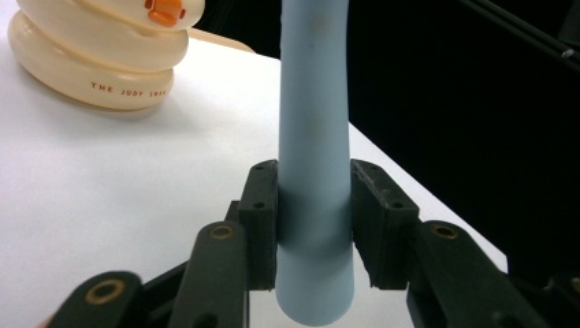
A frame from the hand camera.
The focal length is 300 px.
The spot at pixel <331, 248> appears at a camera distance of 9.2 cm.
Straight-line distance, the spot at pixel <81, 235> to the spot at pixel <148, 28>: 12.6 cm.
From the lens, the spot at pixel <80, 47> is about 17.4 cm away.
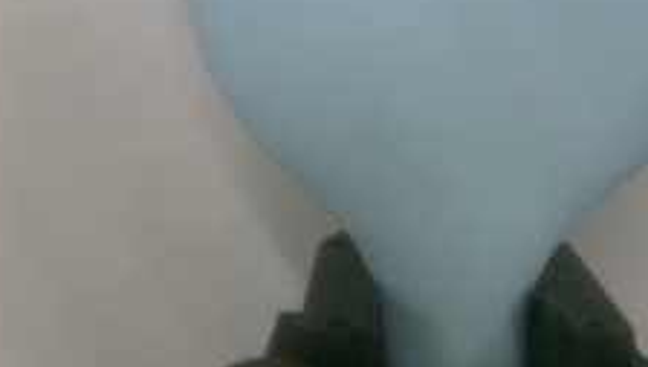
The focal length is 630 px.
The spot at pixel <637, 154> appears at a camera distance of 8.0 cm.
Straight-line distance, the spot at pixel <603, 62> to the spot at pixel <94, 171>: 10.9 cm.
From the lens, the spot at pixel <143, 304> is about 13.9 cm away.
